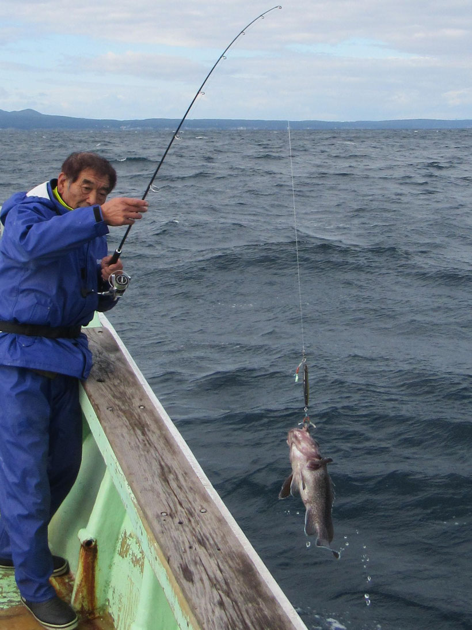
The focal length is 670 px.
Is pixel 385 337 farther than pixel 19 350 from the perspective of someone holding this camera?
Yes

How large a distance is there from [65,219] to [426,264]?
10.8 m

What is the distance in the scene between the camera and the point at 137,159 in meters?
38.8

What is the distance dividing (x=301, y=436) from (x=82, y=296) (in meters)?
1.17

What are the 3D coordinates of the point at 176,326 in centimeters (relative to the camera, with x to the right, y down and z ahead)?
(-83, 16, 932)

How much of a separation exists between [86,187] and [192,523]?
4.64ft

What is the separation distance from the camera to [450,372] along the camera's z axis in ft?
24.4

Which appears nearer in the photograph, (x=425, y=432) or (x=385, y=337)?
(x=425, y=432)

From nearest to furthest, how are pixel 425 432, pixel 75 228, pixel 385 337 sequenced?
pixel 75 228, pixel 425 432, pixel 385 337

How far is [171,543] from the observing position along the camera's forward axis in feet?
6.88

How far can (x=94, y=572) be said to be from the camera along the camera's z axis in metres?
2.95

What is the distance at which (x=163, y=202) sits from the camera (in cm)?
2191

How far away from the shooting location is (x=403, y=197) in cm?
2197

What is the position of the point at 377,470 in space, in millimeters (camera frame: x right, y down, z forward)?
(1190, 1309, 5602)

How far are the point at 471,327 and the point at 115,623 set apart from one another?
725cm

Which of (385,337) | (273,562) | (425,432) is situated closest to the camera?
(273,562)

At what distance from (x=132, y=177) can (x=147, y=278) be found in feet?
58.6

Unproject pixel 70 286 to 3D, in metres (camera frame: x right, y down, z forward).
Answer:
(-0.69, -0.12, 2.76)

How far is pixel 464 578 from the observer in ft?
14.4

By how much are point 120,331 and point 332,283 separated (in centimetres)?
388

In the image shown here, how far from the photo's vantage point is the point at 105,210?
2.53 metres

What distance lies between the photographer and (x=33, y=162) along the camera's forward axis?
3741 centimetres

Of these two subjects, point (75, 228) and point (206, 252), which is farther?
point (206, 252)
